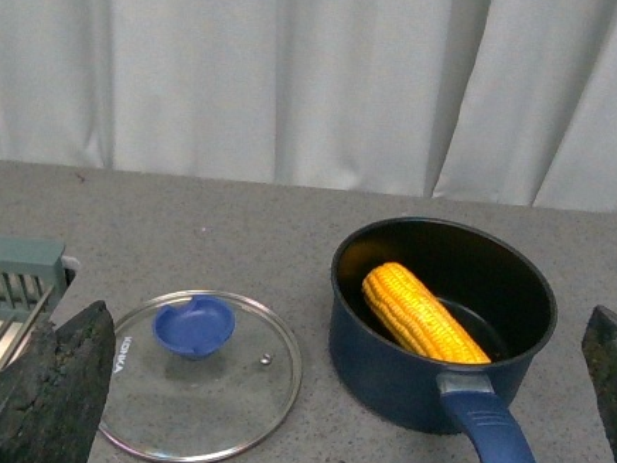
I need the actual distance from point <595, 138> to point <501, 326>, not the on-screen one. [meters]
Straight-line distance, point <595, 138> to point <501, 326>: 0.287 m.
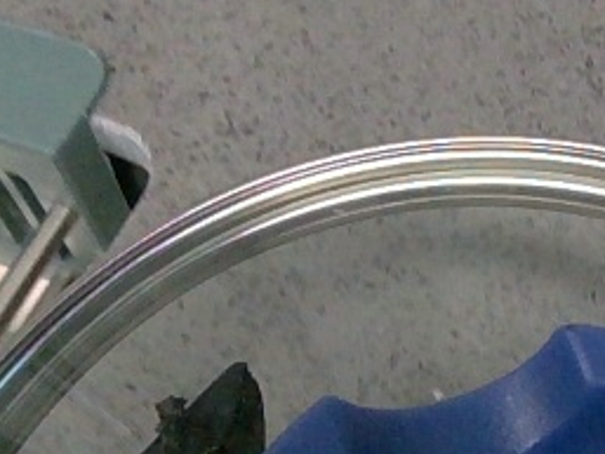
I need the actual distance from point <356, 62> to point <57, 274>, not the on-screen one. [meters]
Straight-line distance, point <356, 62> to point <57, 274>: 0.104 m.
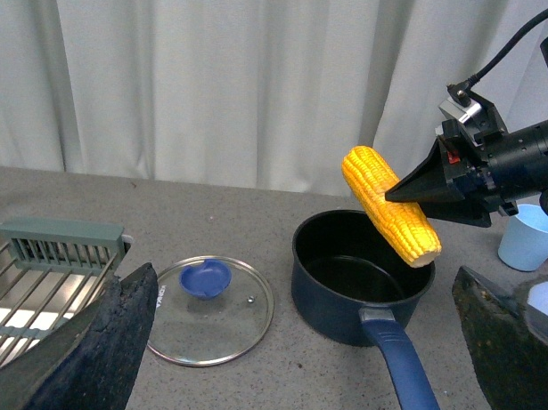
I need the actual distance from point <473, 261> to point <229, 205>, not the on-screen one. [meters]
Straight-line distance, point <473, 261> to point <229, 205>: 0.421 m.
